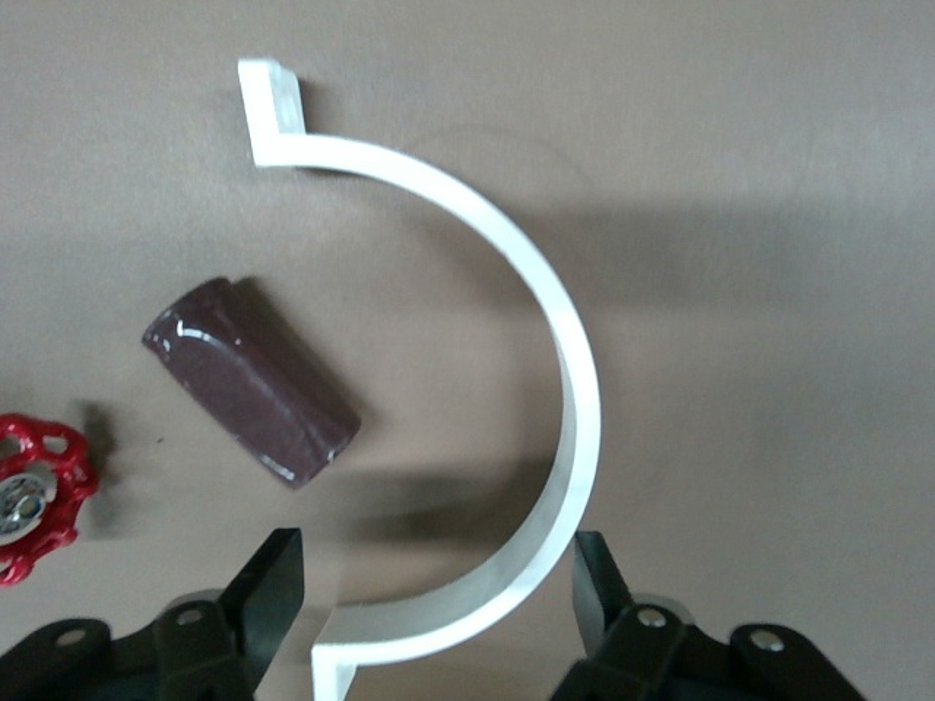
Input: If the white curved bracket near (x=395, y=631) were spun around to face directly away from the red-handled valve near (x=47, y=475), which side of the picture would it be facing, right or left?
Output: right
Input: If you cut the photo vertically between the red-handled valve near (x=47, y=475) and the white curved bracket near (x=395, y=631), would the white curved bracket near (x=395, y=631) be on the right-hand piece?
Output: yes
